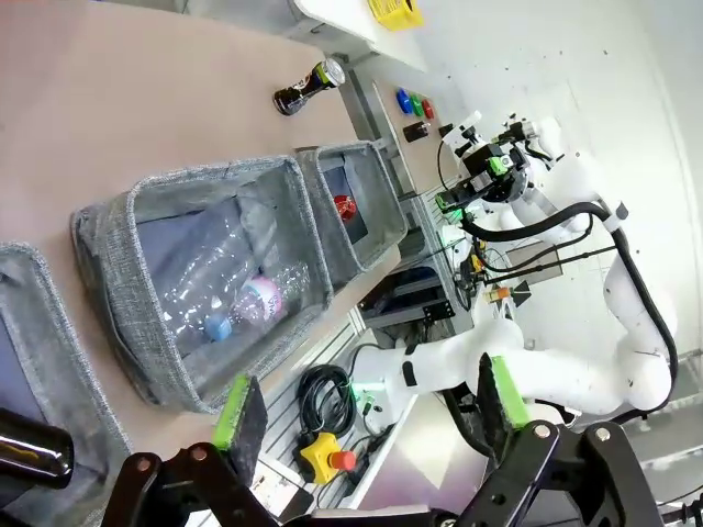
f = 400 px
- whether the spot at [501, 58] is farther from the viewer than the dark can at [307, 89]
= Yes.
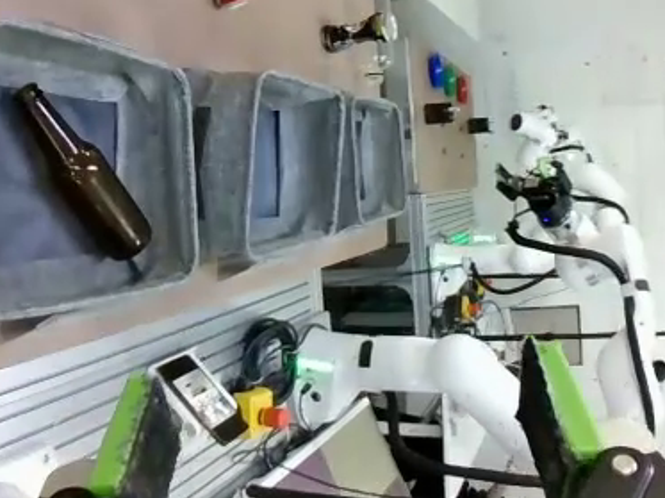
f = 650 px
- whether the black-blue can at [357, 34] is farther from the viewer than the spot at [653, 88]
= No.
